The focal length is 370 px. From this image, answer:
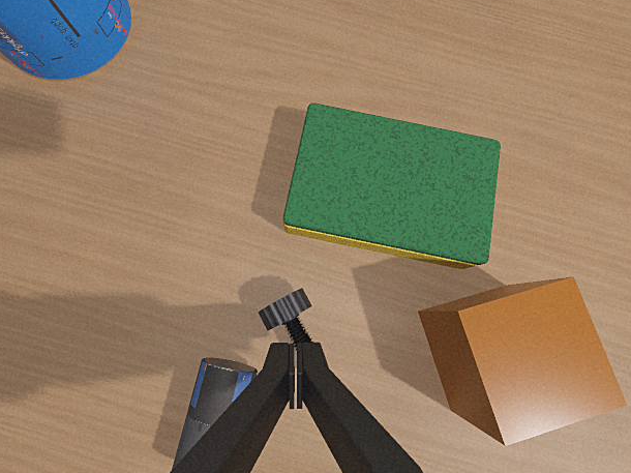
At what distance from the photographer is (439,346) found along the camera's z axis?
6.94 inches

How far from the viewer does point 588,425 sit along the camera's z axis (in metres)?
0.19

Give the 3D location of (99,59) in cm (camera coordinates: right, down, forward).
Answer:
(-11.8, -9.7, 20.2)

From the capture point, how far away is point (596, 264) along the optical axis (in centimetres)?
20.3

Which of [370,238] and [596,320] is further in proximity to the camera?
[596,320]

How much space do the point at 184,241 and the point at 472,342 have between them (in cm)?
14.3

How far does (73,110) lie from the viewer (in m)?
0.21

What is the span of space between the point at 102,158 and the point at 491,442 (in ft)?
0.81

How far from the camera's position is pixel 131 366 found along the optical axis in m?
0.18

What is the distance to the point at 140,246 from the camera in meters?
0.19

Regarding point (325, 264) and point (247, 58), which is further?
point (247, 58)

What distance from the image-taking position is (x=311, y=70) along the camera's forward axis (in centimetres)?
21.8

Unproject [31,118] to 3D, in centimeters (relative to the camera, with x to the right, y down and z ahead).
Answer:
(-15.7, -6.5, 20.4)

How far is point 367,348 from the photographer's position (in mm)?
189

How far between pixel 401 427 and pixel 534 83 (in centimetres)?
20.7

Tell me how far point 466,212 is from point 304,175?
3.08 inches

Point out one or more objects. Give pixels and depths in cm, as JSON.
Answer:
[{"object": "bolt", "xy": [288, 314], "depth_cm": 16.7}, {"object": "battery", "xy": [212, 397], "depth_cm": 15.7}, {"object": "sponge", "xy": [393, 187], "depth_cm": 17.9}, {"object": "cube", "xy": [521, 359], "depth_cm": 14.3}]
